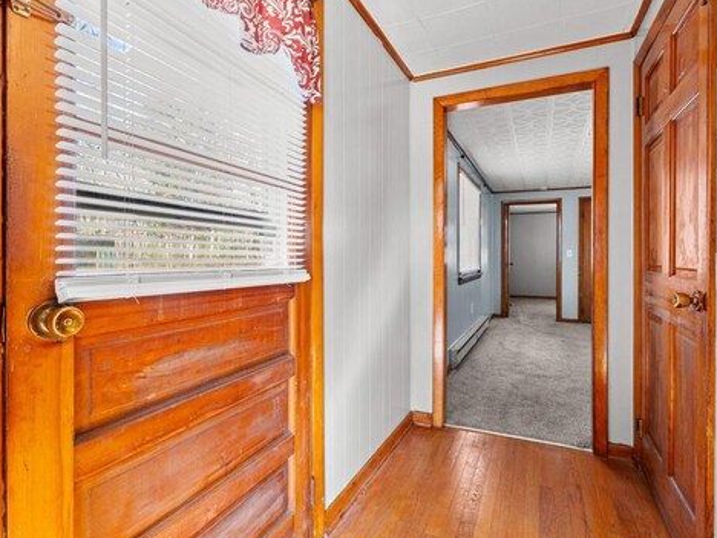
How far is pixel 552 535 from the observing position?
5.38ft

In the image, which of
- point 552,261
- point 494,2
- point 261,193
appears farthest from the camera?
point 552,261

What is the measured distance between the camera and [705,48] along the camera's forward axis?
1173 millimetres

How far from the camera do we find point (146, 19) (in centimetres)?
87

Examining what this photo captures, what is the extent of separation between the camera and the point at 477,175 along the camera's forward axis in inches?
218

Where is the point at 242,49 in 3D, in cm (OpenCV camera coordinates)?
(-35, -67, 116)

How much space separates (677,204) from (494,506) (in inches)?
59.2

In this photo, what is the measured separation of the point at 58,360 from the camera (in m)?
0.75

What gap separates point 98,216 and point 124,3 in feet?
1.54

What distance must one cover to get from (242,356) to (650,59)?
7.36 ft

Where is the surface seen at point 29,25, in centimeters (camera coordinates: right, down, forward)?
(-58, -43, 67)

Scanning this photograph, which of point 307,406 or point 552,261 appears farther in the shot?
point 552,261

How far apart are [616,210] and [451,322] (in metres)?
2.00

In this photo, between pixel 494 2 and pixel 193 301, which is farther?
pixel 494 2

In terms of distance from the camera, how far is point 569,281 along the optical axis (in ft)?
22.2

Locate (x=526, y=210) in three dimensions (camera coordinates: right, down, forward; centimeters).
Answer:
(399, -141, 923)

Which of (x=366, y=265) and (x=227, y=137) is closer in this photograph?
(x=227, y=137)

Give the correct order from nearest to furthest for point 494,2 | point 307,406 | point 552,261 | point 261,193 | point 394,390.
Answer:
point 261,193 < point 307,406 < point 494,2 < point 394,390 < point 552,261

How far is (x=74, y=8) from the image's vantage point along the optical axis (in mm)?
735

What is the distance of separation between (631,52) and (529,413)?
236 centimetres

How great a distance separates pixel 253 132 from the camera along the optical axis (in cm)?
121

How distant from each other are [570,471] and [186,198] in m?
2.27

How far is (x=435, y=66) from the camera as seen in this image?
2.44 m
